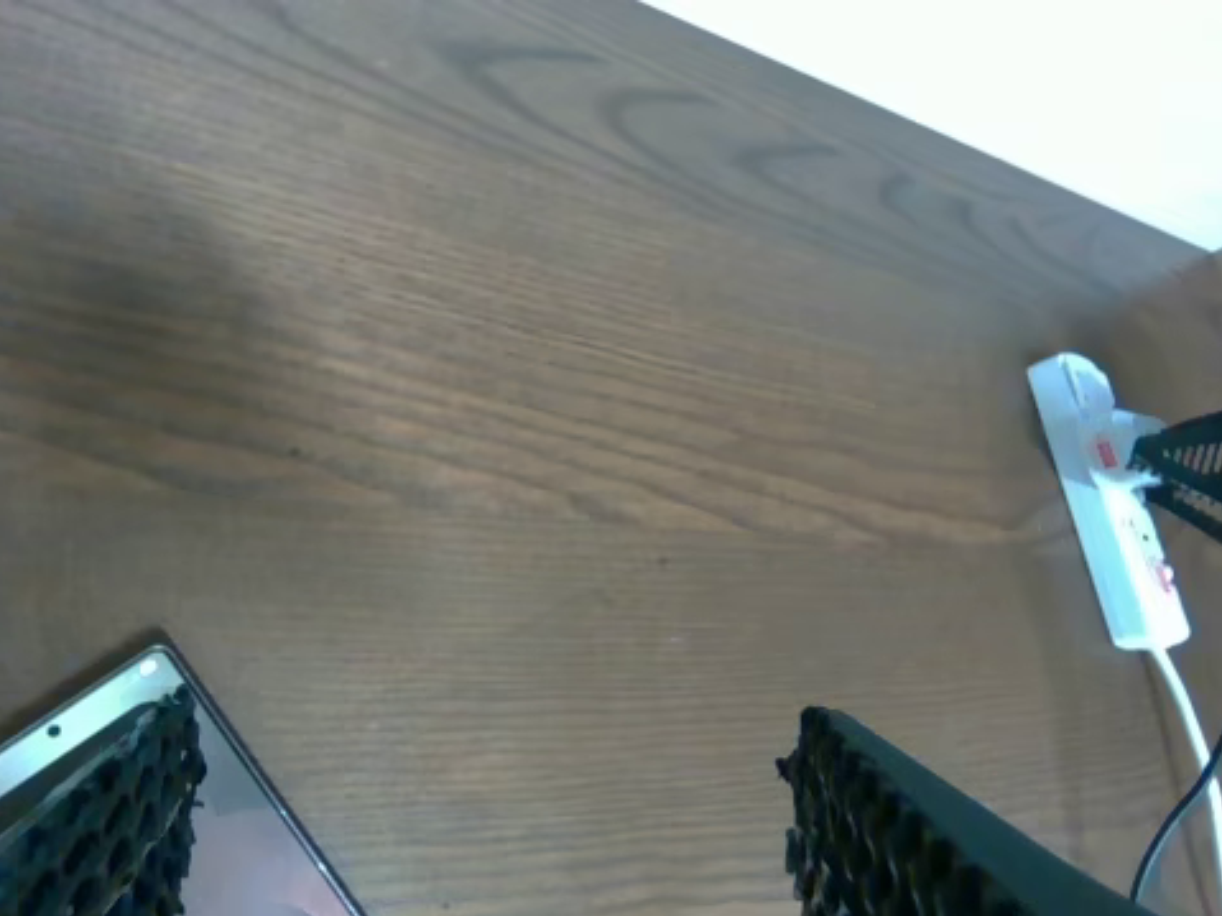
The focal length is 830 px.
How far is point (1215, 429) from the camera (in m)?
0.462
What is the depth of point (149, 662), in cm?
25.9
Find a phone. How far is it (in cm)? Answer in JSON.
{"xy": [261, 871], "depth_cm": 26.4}
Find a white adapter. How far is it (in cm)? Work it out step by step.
Location: (1095, 432)
Endpoints: (1081, 356), (1170, 646)
Apparent size = sqrt((1170 - 1081)^2 + (646 - 356)^2) = 303 px
True size ≈ 20.3 cm
Depth = focal length * true size / apparent size = 830 * 20.3 / 303 = 55.6 cm
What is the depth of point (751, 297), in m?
0.482
